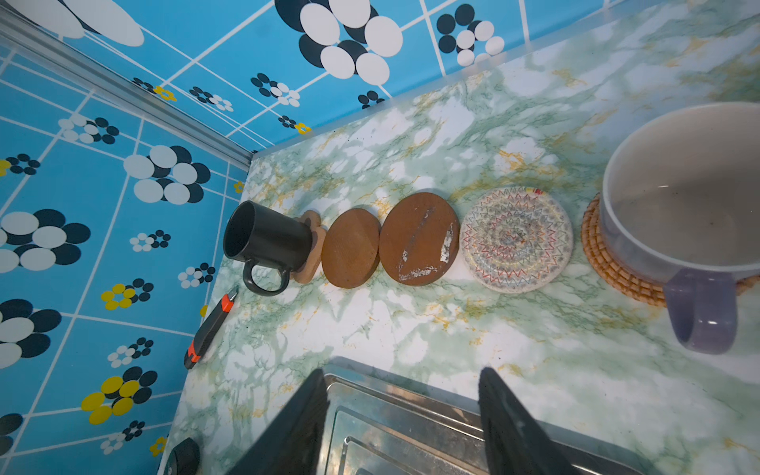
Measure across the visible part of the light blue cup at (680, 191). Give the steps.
True size ≈ 12.6 cm
Edge pixels: (680, 109), (680, 341)
Size in the image = 341 − 109 = 232 px
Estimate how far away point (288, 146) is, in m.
0.590
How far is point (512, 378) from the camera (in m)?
0.235
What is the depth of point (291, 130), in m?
0.604
